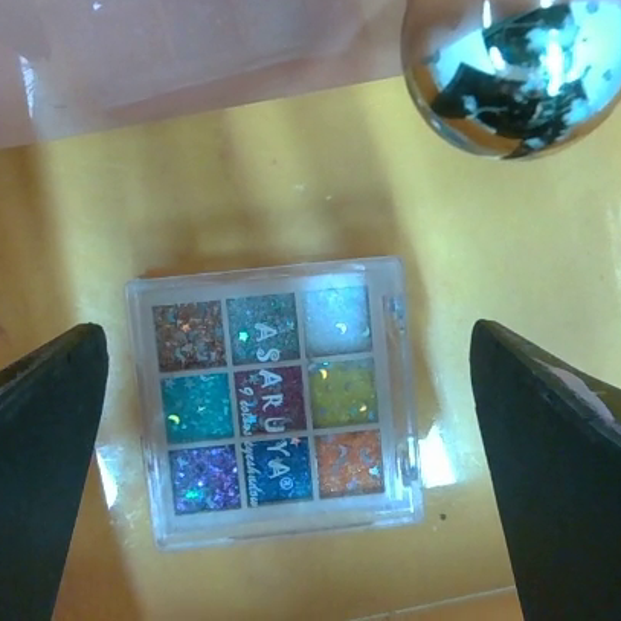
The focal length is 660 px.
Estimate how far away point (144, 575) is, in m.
0.179
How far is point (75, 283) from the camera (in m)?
0.173
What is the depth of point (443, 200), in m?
0.176
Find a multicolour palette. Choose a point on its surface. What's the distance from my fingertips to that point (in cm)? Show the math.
Where the fingertips would meet: pixel (285, 339), depth ≈ 14.9 cm
Multicolour palette: pixel (272, 347), depth ≈ 17.1 cm
Ahead = object depth − fingertip depth = 17.1 − 14.9 = 2.2 cm
Right of the fingertips ≈ -0.4 cm
Down from the fingertips ≈ 0.5 cm
Distance = √(ahead² + right² + down²) = √(2.2² + (-0.4)² + 0.5²) = 2.3 cm
